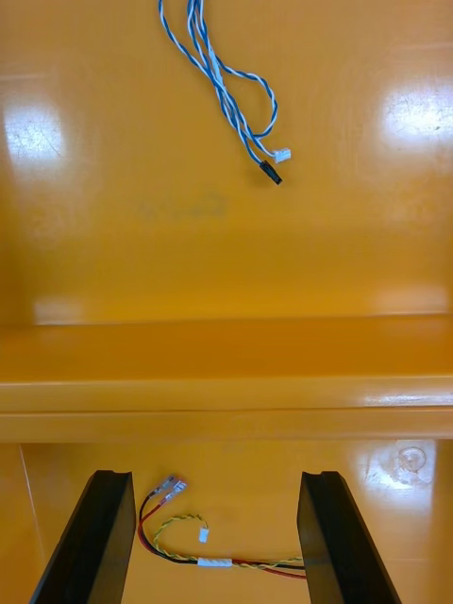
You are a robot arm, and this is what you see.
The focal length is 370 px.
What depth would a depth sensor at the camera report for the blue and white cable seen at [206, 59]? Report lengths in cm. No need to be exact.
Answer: 18 cm
